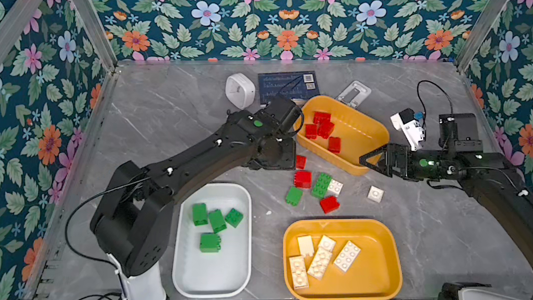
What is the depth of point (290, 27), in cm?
115.6
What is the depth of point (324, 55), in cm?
124.4
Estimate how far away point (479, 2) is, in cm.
108.8
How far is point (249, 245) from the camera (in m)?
0.795
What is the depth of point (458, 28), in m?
1.164
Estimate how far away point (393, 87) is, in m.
1.159
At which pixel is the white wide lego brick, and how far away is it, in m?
(349, 253), 0.822 m
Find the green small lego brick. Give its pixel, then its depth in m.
(293, 196), 0.928 m
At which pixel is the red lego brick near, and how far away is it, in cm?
(329, 204), 91.1 cm
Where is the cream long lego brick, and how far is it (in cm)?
(298, 269), 81.3 cm
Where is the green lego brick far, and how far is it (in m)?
(234, 217), 0.878 m
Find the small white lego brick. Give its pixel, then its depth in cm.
(306, 246), 84.0 cm
